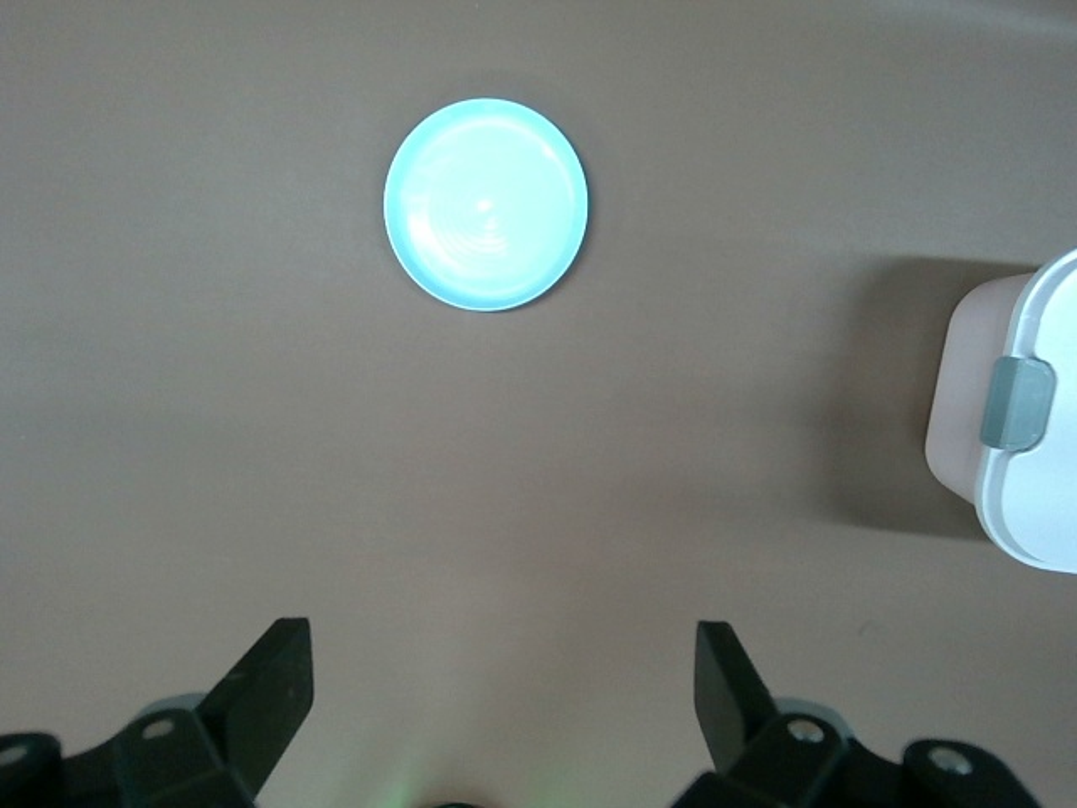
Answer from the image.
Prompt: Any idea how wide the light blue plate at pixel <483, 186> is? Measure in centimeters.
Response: 18.5

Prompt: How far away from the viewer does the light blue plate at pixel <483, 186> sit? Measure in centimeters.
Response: 59.7

